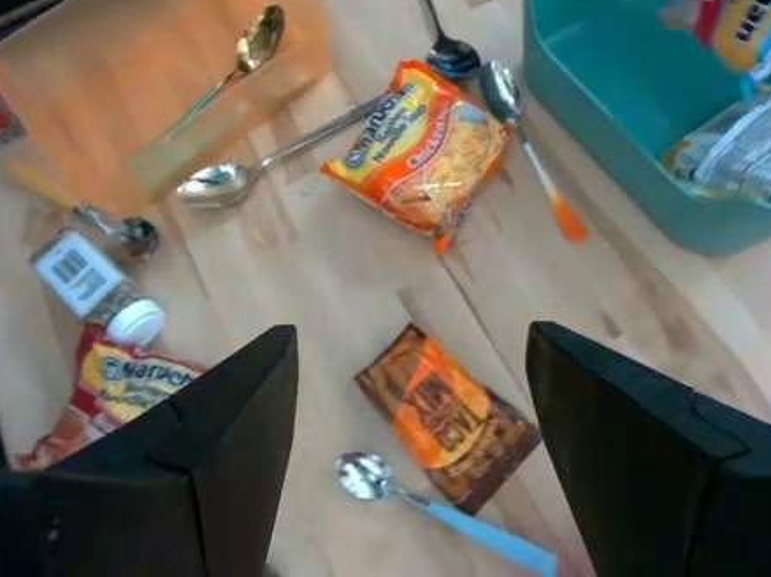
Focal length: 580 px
Is the straight-line separation between the brown-orange packet at <446, 406> and the gripper's fingertips more than 0.6 m? No.
Hey, how would you shift the brown-orange packet at <446, 406> so it ends up where the blue-handled spoon at <417, 493> is? Use the camera's left/right, up/down and forward/back. (Unit: metres) 0.021 m left, 0.060 m down, 0.006 m back.
